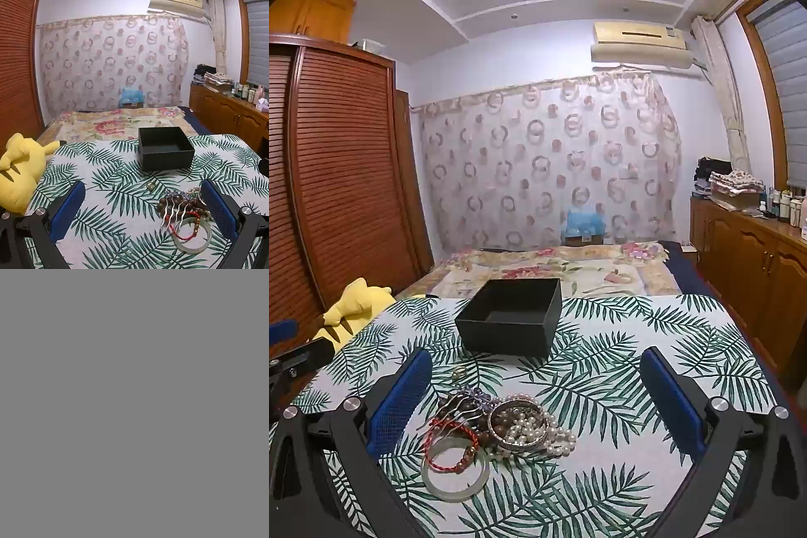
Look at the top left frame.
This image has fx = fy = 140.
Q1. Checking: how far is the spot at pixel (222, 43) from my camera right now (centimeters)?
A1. 155.3 centimeters

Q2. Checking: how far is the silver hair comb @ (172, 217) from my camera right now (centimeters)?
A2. 22.8 centimeters

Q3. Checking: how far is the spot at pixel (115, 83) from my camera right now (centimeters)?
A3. 207.1 centimeters

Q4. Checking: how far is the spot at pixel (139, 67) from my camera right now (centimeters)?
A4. 200.9 centimeters

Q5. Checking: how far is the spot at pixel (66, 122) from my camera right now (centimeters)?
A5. 126.5 centimeters

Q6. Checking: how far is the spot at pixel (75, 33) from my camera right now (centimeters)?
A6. 159.7 centimeters

